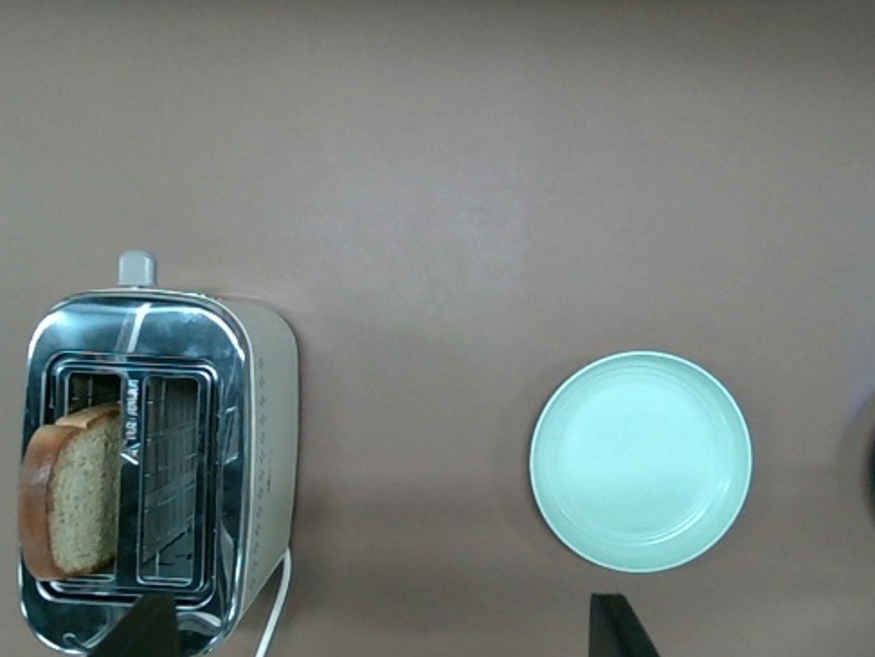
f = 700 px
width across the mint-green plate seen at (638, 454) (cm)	20
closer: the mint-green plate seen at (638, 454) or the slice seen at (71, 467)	slice
